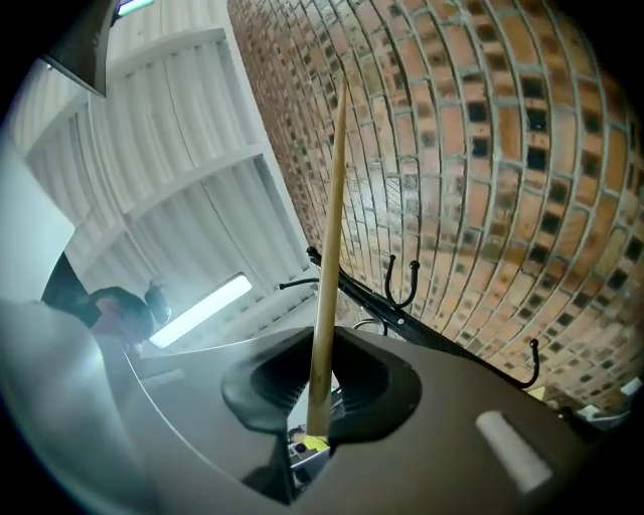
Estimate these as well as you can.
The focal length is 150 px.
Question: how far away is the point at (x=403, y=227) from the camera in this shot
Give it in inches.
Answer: Somewhere near 19 in.

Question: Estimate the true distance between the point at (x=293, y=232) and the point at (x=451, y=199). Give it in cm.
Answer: My estimate is 162 cm.

